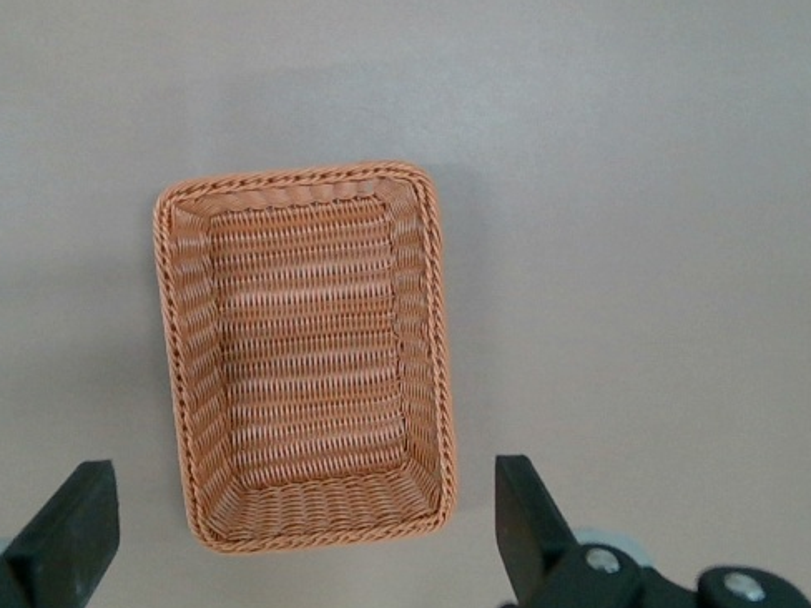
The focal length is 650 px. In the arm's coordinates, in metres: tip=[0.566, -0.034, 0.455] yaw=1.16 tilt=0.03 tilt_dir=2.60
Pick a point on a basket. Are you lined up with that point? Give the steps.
Basket: pixel (432, 331)
Spot straight below the gripper: (332, 257)
Gap right in the image: about 0.088 m
Gap up in the image: about -0.060 m
Image right, in the arm's axes = (cos(yaw), sin(yaw)) = (cos(1.16), sin(1.16)) = (0.399, 0.917)
Image up, in the arm's axes = (-sin(yaw), cos(yaw)) = (-0.917, 0.399)
Move = gap right * image right + gap up * image up = 0.088 * (0.399, 0.917) + (-0.060) * (-0.917, 0.399) = (0.090, 0.057) m
New position = tip + move = (0.566, -0.034) + (0.090, 0.057) = (0.656, 0.023) m
Distance to move = sqrt(0.090^2 + 0.057^2) = 0.107 m
Lined up (within 0.02 m)? 0.107 >= 0.02, so no
